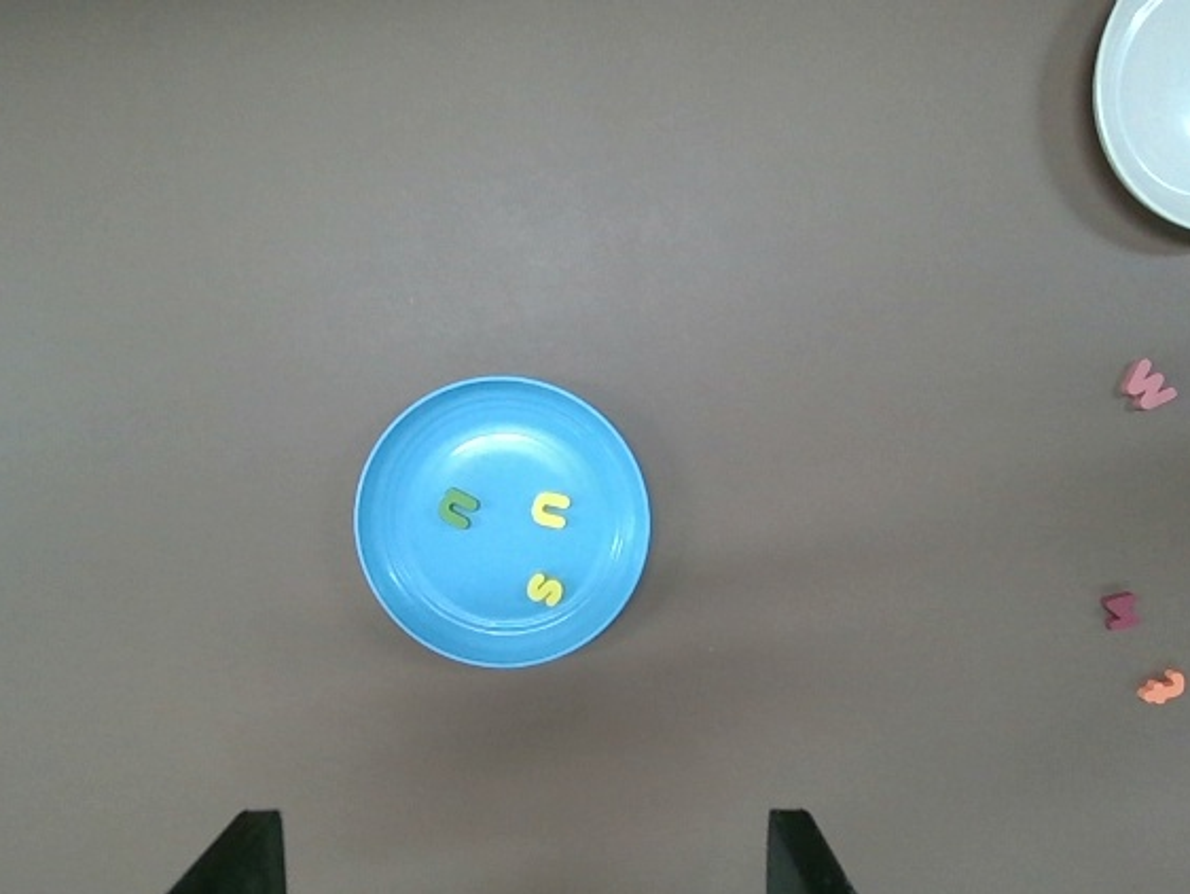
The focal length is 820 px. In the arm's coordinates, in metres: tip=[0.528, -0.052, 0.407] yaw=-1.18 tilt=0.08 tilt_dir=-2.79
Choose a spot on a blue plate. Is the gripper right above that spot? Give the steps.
Blue plate: at (500, 492)
Spot straight below the gripper: (567, 507)
Gap right in the picture ≈ -0.046 m
Gap up in the picture ≈ 0.010 m
Picture right, in the arm's axes = (cos(yaw), sin(yaw)) = (cos(-1.18), sin(-1.18)) = (0.381, -0.925)
Picture up, in the arm's axes = (-sin(yaw), cos(yaw)) = (0.925, 0.381)
Move = gap right × picture right + gap up × picture up = -0.046 × (0.381, -0.925) + 0.010 × (0.925, 0.381) = (-0.008, 0.046) m
Target = tip + move = (0.528, -0.052) + (-0.008, 0.046) = (0.520, -0.006) m
Length of the move = √((-0.008)² + 0.046²) = 0.047 m
Lined up (within 0.02 m)? 0.047 ≥ 0.02, so no
